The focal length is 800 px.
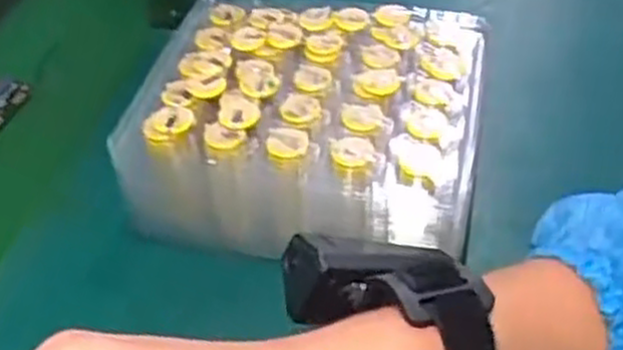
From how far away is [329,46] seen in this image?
1.382ft

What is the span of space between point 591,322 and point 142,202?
218 millimetres

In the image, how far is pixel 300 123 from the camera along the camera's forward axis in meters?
0.383

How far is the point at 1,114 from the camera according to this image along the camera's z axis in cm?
51.9

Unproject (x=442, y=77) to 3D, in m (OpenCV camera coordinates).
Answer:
(0.067, -0.049, 0.401)

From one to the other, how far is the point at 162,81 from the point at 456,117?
153mm

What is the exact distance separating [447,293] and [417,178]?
0.092 metres

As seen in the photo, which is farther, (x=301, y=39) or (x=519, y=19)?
(x=519, y=19)

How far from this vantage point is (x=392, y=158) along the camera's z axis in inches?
14.33

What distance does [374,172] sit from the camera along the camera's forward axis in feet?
1.188

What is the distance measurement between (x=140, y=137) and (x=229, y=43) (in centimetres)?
7.8

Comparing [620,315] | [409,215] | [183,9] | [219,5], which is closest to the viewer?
[620,315]

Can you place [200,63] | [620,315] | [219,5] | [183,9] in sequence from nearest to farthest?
[620,315], [200,63], [219,5], [183,9]

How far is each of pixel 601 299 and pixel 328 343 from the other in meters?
0.104

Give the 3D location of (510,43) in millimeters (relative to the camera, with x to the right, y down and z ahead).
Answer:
(141, -93, 561)

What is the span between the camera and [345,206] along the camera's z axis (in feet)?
1.200

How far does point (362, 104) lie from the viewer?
15.23 inches

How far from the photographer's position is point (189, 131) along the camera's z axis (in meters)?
0.381

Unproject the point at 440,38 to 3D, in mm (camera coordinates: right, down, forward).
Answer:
(70, -74, 426)

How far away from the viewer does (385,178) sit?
14.32 inches

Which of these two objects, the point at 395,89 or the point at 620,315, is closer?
the point at 620,315

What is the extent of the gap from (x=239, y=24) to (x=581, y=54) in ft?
0.917

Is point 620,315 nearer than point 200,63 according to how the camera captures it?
Yes
